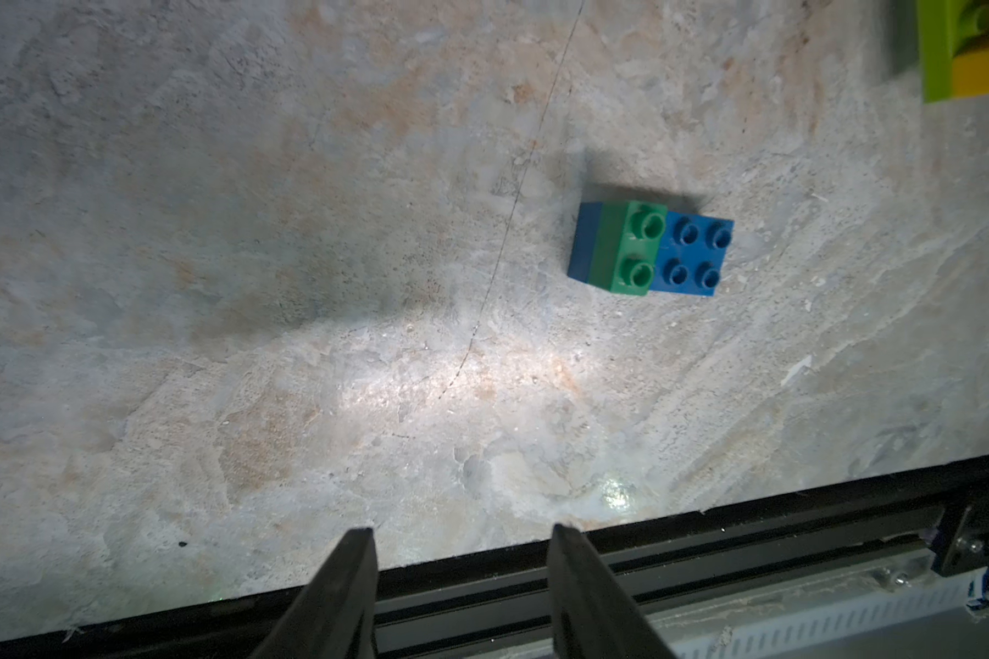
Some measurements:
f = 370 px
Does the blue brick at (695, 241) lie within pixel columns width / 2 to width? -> yes
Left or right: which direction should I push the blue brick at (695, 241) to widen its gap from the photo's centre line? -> right
